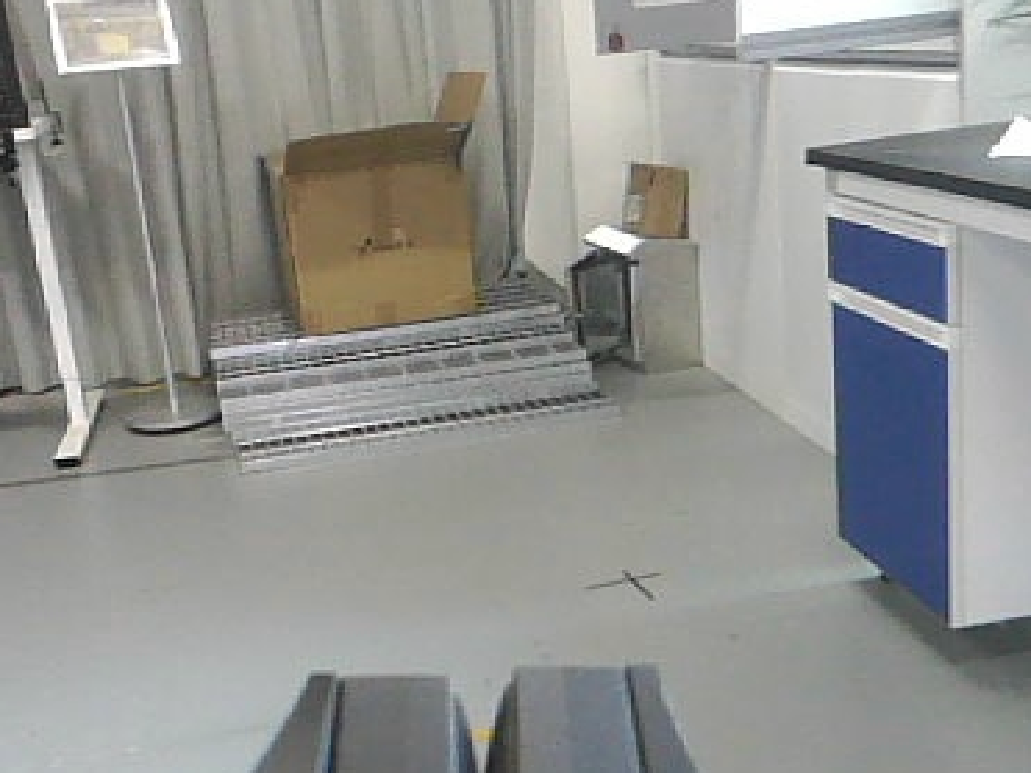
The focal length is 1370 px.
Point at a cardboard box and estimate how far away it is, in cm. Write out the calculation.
Location: (379, 215)
Edge pixels: (282, 202), (468, 202)
Span in pixels = 468 - 282 = 186 px
Real span ≈ 50.0 cm
Distance = focal length · real span / span in pixels = 1370 · 50.0 / 186 = 368.3 cm
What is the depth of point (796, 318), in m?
3.209
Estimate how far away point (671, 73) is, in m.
3.832
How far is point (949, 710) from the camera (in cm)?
197.5
